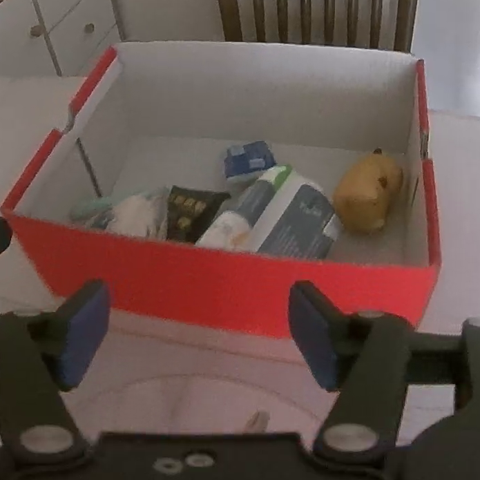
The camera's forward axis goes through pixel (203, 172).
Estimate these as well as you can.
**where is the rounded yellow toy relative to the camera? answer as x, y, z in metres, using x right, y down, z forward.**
(0.126, 0.017, 0.376)

